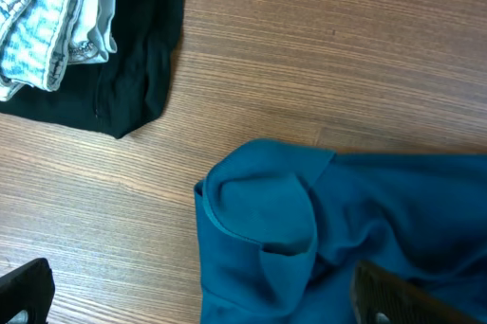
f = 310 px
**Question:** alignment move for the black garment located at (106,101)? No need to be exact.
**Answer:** left 3 in / up 0 in

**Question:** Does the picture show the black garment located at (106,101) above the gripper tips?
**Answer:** yes

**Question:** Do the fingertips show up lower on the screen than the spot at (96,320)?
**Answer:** no

